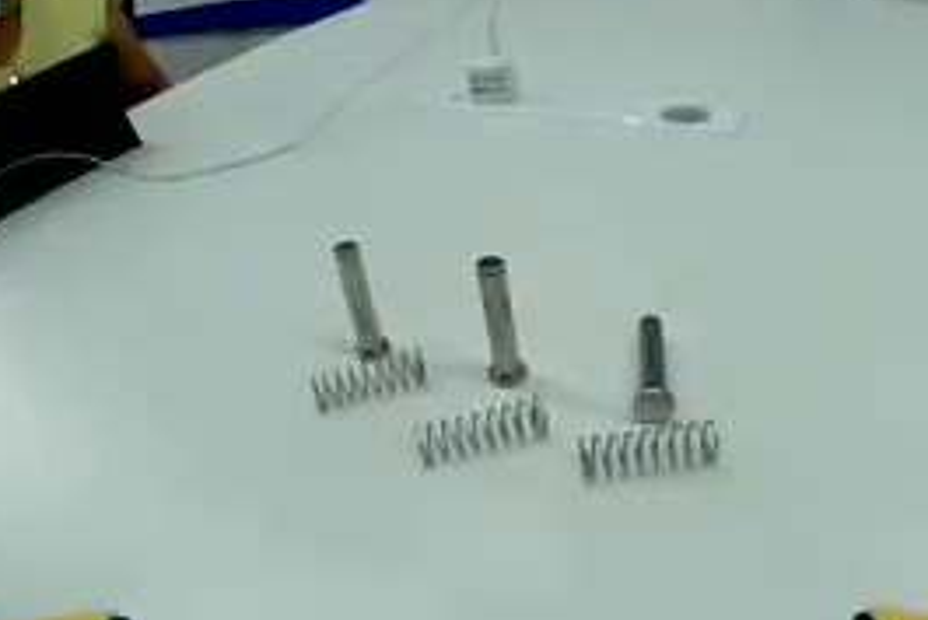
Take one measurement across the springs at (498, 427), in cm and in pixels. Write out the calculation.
Real size ≈ 5.4 cm
Edges: (419, 448), (548, 415)
Size in pixels = √((548 − 419)² + (448 − 415)²) = 133 px
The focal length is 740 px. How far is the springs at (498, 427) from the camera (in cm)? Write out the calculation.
Depth = focal length × real size ÷ size in pixels = 740 × 5.4 ÷ 133 = 30.0 cm
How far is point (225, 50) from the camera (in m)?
3.518
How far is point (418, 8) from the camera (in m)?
1.092
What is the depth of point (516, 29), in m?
0.883
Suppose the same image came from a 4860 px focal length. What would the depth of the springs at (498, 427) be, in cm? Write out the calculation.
Depth = focal length × real size ÷ size in pixels = 4860 × 5.4 ÷ 133 = 197.3 cm
